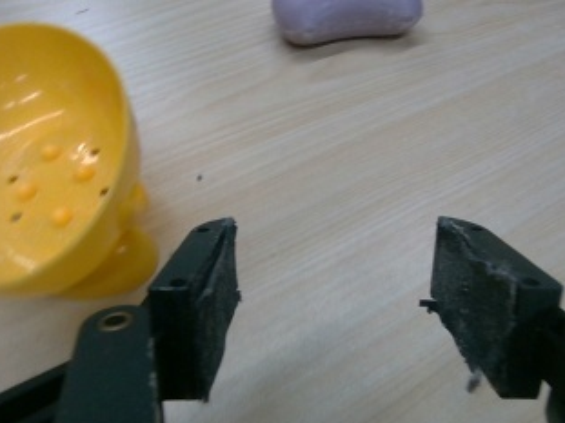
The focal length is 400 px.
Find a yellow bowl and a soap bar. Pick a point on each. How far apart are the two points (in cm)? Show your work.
Yellow bowl: pixel (48, 193), depth ≈ 15.0 cm
Soap bar: pixel (315, 22), depth ≈ 26.6 cm
Gap in the image plane ≈ 16.2 cm
Depth gap = 26.6 - 15.0 = 11.6 cm
Straight-line distance = sqrt(gap in the image plane^2 + depth gap^2) = sqrt(16.2^2 + 11.6^2) = 19.9 cm
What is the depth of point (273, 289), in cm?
16.0
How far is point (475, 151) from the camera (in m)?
0.223
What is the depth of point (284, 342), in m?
0.147
